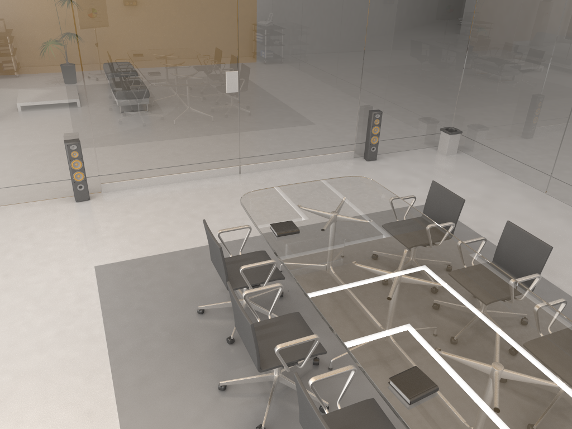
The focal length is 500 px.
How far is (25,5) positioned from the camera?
4741 mm

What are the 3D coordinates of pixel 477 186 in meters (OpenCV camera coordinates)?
(2.46, -0.35, 6.36)

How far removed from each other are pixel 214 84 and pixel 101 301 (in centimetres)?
292

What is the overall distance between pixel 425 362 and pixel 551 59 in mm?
4830

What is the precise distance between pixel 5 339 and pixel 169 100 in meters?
3.10

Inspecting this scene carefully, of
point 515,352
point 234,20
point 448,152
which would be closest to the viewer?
point 515,352

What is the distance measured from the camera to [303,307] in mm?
4086

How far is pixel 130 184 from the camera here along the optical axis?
5935 millimetres

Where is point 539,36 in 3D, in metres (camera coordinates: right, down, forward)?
(3.05, -2.14, 5.96)

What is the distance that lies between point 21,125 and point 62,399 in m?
3.22

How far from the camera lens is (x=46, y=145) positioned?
5.38 meters

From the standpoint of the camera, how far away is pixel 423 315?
293cm

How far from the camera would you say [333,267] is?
3335 millimetres

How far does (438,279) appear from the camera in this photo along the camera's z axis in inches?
128

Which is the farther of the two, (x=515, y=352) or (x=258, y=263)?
(x=258, y=263)

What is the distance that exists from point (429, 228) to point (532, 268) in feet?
2.56

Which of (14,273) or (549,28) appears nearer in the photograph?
(14,273)

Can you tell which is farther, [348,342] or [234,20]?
[234,20]

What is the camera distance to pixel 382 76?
669 cm

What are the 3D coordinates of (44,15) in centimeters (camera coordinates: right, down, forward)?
(-236, -194, 484)

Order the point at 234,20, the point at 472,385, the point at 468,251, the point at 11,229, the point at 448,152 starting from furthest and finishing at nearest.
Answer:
1. the point at 448,152
2. the point at 234,20
3. the point at 11,229
4. the point at 468,251
5. the point at 472,385

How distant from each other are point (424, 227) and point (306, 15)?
3281 mm

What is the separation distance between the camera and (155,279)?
14.3 feet
